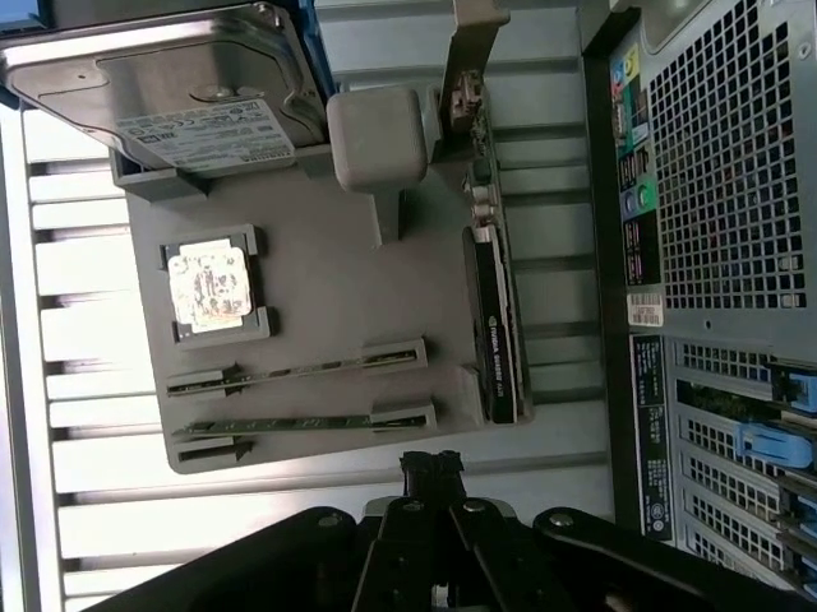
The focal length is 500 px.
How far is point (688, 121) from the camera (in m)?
0.213
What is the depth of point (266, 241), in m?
0.290
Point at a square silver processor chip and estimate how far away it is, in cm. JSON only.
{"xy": [208, 270], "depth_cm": 27.8}
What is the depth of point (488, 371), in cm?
22.5
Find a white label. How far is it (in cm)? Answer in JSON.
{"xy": [645, 306], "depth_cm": 26.4}
